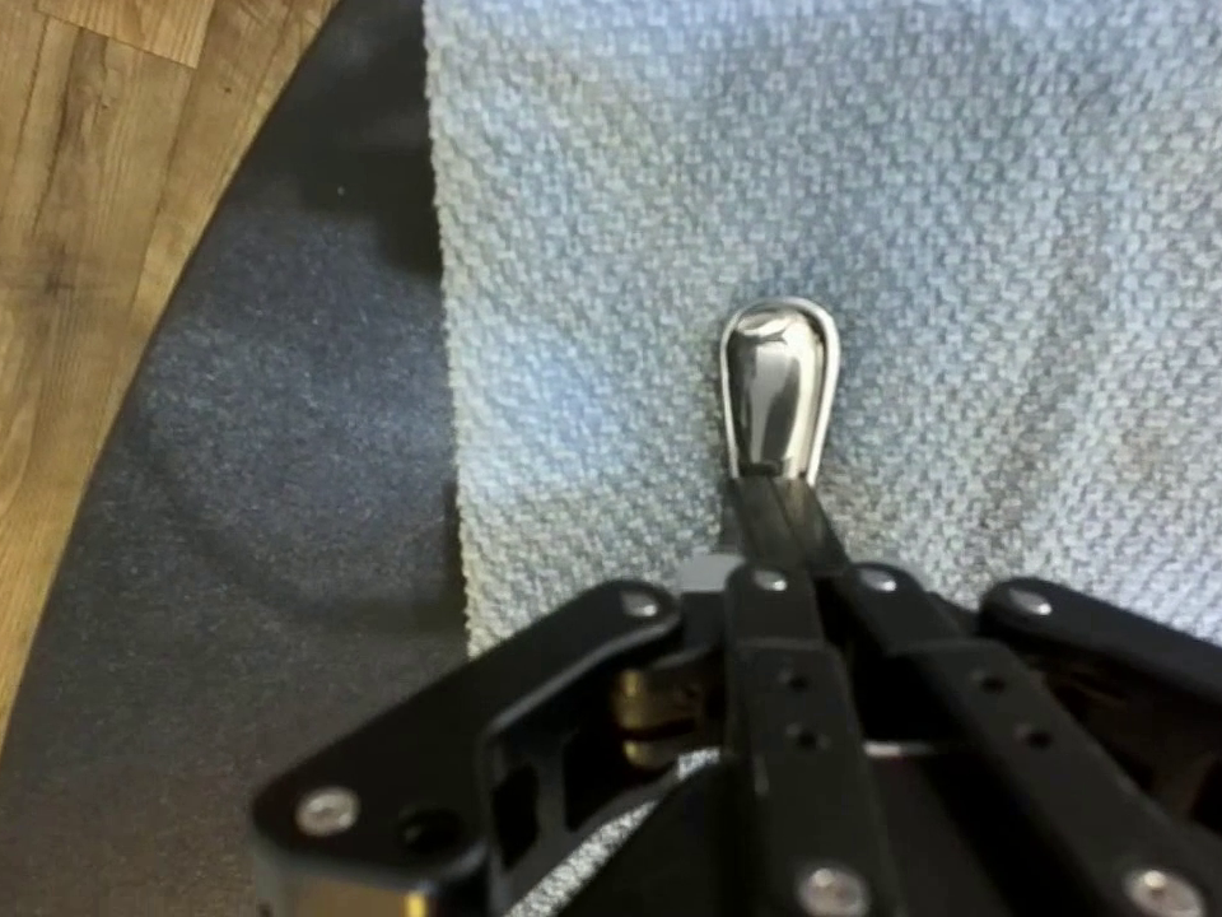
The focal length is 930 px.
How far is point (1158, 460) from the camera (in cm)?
18.2
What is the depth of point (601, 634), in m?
0.113
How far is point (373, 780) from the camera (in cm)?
9.0
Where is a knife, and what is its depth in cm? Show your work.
Position in the image: (779, 395)
Endpoints: (721, 387), (832, 394)
Apparent span = sqrt((832 - 721)**2 + (394 - 387)**2) = 111 px
Real span ~ 2.1 cm
Depth = focal length * real span / apparent span = 930 * 2.1 / 111 = 17.6 cm
